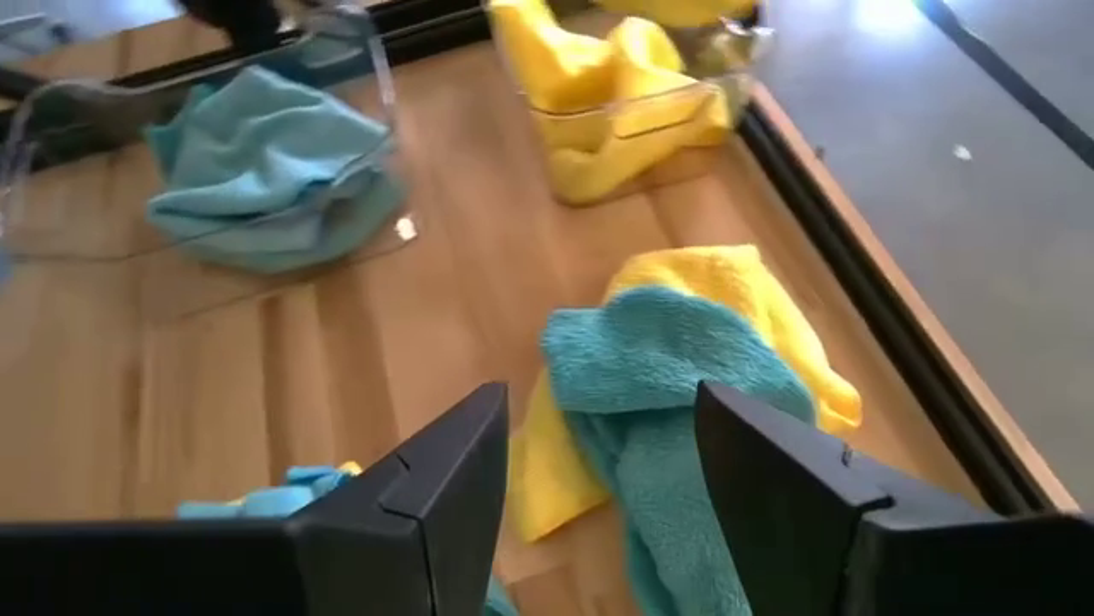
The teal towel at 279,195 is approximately 0.192 m in width.
